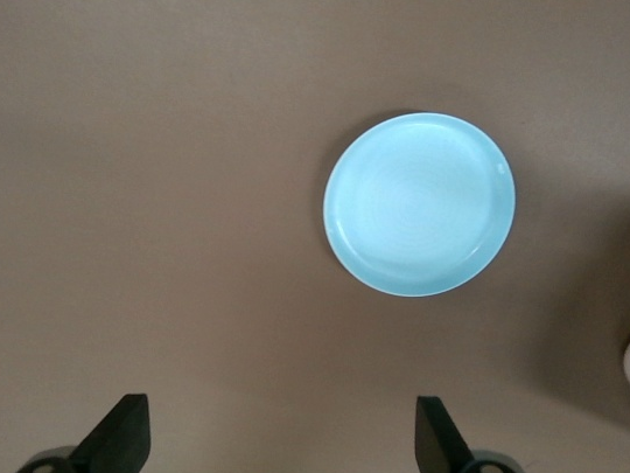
Determine the physical width of the light blue plate at (419,210).
[A] 300 millimetres [B] 185 millimetres
B
